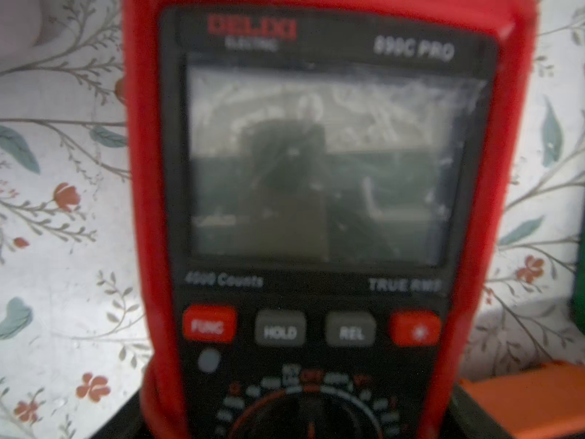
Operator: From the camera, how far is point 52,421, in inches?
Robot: Approximately 5 inches.
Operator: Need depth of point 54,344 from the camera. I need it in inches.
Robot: Approximately 5 inches.
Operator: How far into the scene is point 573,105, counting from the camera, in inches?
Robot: Approximately 5 inches.
